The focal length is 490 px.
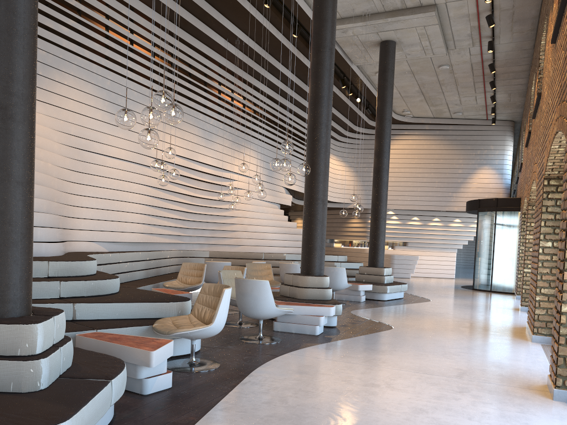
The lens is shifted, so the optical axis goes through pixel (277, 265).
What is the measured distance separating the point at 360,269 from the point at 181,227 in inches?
170

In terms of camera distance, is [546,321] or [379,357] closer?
[379,357]

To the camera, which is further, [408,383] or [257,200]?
[257,200]

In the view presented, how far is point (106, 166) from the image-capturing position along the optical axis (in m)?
8.26

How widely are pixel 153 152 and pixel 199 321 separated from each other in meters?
5.39

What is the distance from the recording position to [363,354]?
5384 mm

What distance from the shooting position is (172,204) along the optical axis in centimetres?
1035

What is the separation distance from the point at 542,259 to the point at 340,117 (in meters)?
11.7

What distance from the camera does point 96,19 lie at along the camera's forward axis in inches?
312

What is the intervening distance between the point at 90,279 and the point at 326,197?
3.91 metres

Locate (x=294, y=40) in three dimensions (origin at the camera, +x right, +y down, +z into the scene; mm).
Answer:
(387, -5280, 11470)

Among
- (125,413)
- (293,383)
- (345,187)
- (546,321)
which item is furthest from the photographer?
(345,187)

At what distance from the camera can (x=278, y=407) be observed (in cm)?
355

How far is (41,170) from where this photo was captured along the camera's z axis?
259 inches

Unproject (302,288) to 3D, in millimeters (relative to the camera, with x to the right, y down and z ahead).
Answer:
(366, 344, 7378)

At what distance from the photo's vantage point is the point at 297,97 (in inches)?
566

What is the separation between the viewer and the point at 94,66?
780 cm

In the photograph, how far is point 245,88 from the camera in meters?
12.4

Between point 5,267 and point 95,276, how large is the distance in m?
2.67

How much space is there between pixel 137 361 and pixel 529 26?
11.3m

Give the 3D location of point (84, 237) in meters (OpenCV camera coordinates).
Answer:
(-3.10, -0.44, 7.82)

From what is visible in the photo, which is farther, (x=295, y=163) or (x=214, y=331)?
(x=295, y=163)

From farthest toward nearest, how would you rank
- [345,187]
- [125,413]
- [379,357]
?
1. [345,187]
2. [379,357]
3. [125,413]
